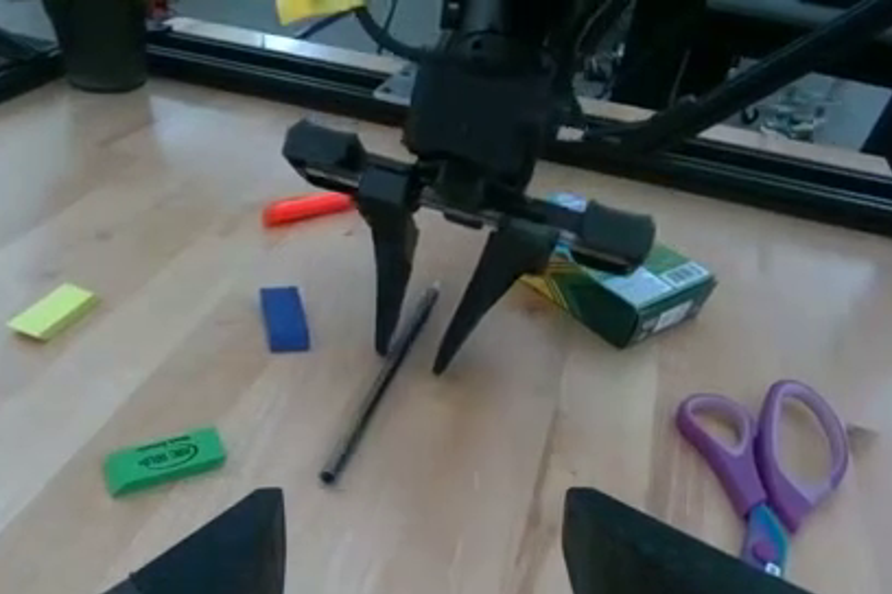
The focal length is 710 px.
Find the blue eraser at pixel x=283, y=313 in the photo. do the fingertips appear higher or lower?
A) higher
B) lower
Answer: B
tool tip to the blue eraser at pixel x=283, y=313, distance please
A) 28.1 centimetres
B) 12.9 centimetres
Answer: A
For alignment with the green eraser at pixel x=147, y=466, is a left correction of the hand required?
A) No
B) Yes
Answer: B
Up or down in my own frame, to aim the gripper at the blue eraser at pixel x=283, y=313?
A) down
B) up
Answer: A
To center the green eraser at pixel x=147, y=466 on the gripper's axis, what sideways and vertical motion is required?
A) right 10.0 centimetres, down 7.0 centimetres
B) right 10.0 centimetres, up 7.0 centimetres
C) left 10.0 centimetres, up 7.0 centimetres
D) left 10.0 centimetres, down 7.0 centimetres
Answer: D
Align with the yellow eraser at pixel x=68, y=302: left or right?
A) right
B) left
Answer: B
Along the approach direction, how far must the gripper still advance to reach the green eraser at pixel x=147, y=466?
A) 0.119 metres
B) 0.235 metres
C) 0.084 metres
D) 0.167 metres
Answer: D
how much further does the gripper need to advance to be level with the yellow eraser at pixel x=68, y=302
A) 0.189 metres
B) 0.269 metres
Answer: B
